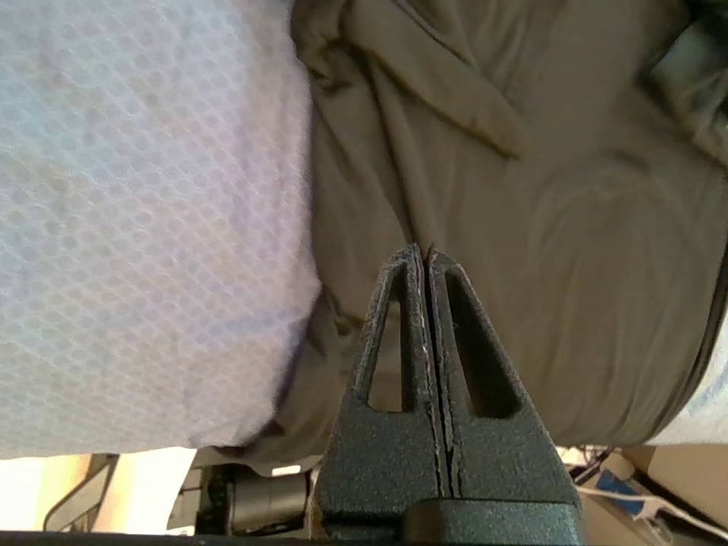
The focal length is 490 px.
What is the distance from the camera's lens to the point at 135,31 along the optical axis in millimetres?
194

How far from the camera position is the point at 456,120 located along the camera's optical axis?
0.881 ft

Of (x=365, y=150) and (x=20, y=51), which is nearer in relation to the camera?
(x=20, y=51)

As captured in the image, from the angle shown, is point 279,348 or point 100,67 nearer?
point 100,67

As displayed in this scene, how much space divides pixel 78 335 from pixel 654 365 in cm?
42.7

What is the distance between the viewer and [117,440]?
0.263 m

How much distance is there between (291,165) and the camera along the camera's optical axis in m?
0.239

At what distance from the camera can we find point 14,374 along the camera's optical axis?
8.59 inches

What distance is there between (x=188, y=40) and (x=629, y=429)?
1.578 ft

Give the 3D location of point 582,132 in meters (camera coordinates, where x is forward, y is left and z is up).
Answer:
(0.320, -0.143, 0.092)

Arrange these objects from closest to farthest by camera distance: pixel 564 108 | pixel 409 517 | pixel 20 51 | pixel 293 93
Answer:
pixel 409 517
pixel 20 51
pixel 293 93
pixel 564 108

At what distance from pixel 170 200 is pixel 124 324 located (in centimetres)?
6.2

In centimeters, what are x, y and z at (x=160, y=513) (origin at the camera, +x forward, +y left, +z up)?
(62.0, 25.7, -30.5)

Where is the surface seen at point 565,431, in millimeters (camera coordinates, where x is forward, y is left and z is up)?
(416, -173, -136)

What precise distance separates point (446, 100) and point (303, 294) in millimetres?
128

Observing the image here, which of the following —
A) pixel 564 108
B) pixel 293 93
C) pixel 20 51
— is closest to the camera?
pixel 20 51

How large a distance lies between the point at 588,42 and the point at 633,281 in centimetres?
17.7

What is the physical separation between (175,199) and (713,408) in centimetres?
55.7

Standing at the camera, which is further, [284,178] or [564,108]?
[564,108]

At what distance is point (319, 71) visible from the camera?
0.752 ft

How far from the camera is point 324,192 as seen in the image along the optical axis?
0.243 meters

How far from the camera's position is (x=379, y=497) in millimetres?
71

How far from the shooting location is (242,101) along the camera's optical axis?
22.0 cm
